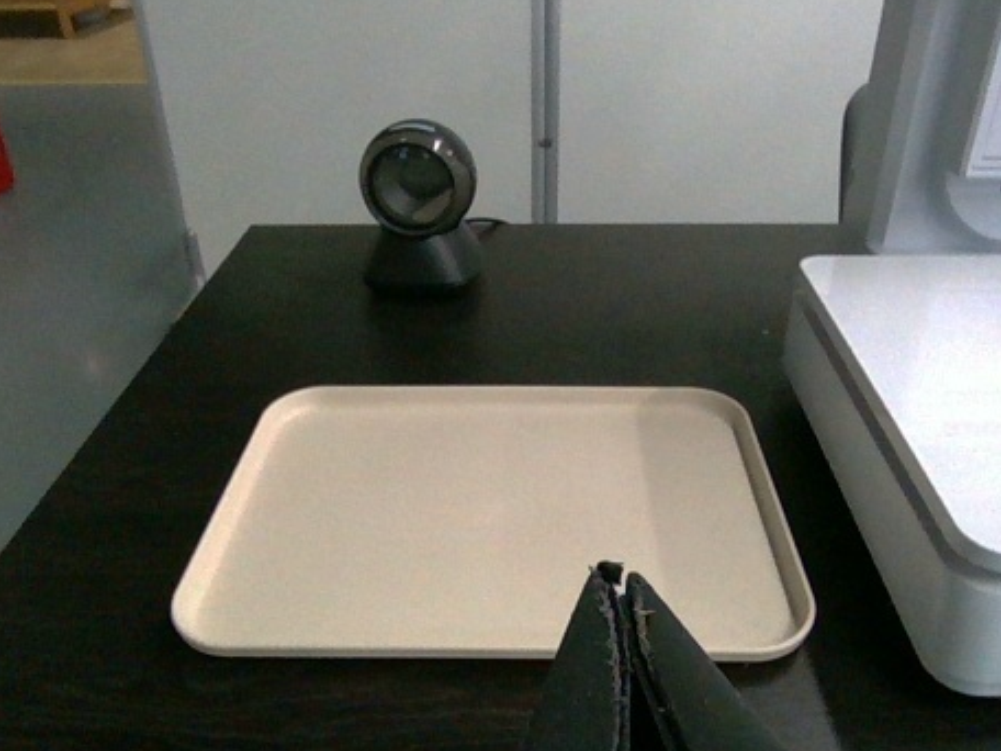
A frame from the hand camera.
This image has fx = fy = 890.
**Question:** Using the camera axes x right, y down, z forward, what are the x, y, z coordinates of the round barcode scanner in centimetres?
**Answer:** (-8.9, -17.4, 67.6)

